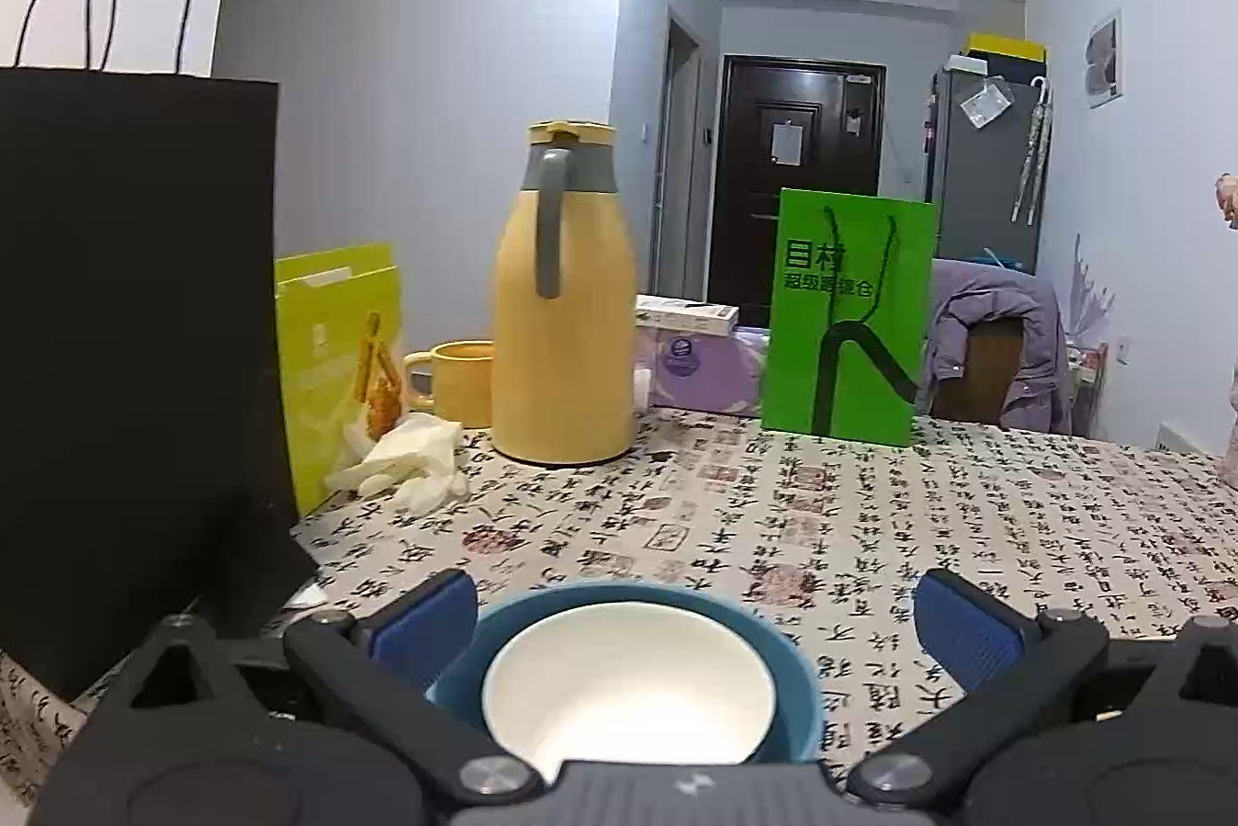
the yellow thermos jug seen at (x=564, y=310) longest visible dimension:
0.323 m.
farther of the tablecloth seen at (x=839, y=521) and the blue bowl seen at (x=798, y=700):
The tablecloth.
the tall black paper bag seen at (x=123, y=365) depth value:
0.288 m.
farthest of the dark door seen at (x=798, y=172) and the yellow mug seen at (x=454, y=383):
The dark door.
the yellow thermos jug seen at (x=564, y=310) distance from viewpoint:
0.604 m.
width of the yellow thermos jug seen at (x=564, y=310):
0.136 m.
